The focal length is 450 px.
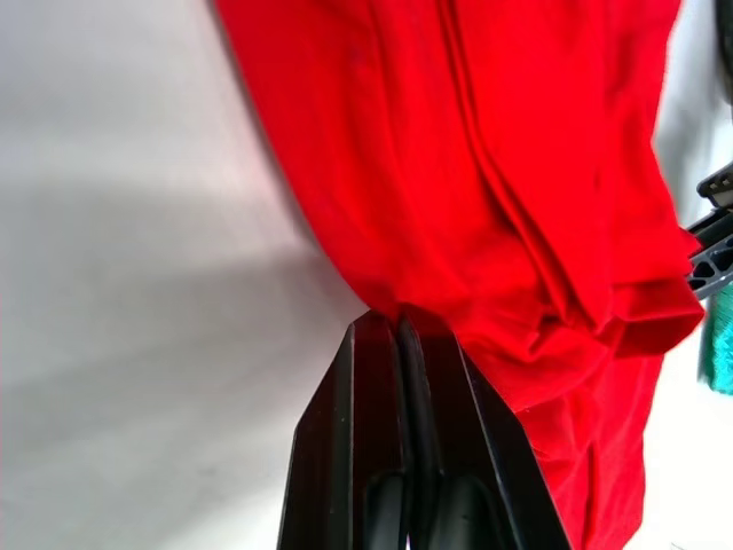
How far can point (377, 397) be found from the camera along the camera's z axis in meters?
0.07

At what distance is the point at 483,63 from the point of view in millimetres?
117

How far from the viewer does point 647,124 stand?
0.591 ft

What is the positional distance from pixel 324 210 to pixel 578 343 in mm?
113

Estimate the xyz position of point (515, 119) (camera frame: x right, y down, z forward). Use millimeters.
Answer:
(42, -43, 125)

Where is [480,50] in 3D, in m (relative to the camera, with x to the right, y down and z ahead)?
(0.030, -0.058, 0.115)

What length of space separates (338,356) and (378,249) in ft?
0.10

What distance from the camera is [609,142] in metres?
0.17

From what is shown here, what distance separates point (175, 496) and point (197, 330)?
0.04m

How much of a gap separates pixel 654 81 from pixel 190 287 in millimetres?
197

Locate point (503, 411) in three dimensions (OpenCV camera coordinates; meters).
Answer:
(0.020, 0.020, 0.066)

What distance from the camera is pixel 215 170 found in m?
0.09

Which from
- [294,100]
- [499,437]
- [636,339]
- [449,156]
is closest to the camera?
[499,437]

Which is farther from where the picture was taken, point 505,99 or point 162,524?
point 505,99

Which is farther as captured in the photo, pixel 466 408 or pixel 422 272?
pixel 422 272

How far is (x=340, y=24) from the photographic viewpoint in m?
0.09

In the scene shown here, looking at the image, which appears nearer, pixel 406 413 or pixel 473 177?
pixel 406 413

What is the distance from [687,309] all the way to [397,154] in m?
0.17

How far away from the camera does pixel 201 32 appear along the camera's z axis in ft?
0.28

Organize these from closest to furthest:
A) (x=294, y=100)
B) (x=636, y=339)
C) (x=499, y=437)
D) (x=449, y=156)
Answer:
(x=499, y=437) → (x=294, y=100) → (x=449, y=156) → (x=636, y=339)

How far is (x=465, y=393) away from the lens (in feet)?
0.22

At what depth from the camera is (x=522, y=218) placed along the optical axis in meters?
0.14

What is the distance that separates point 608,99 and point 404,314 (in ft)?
0.45
